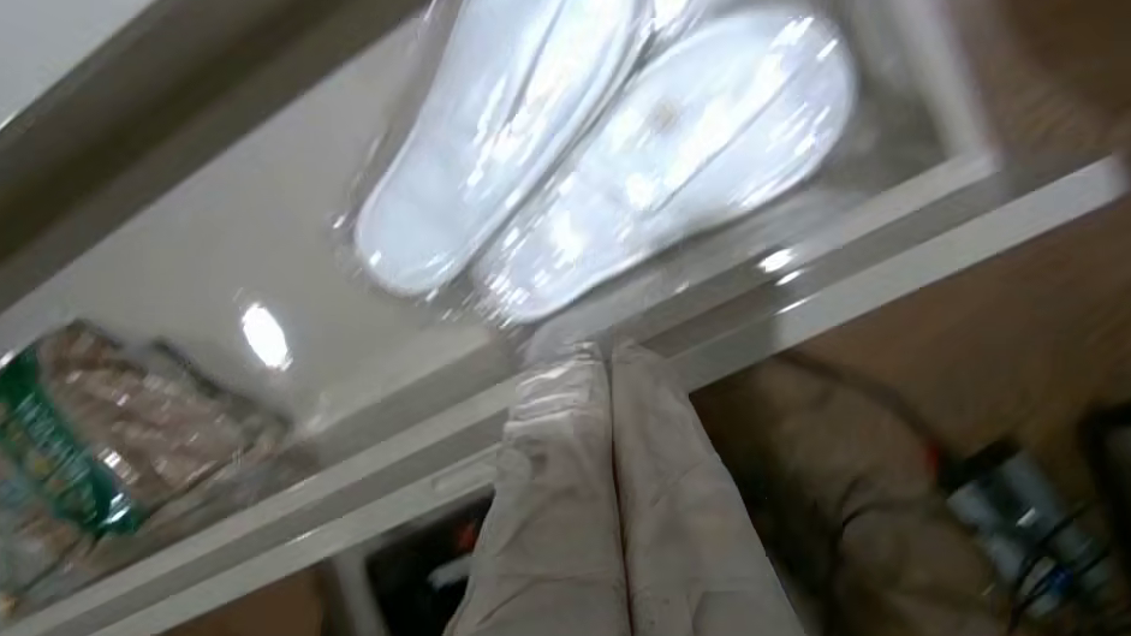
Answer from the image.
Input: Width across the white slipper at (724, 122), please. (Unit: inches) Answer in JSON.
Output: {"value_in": 3.9}
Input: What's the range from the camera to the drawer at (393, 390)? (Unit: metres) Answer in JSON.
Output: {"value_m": 0.621}
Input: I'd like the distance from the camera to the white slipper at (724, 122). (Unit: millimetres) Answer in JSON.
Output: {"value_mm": 479}
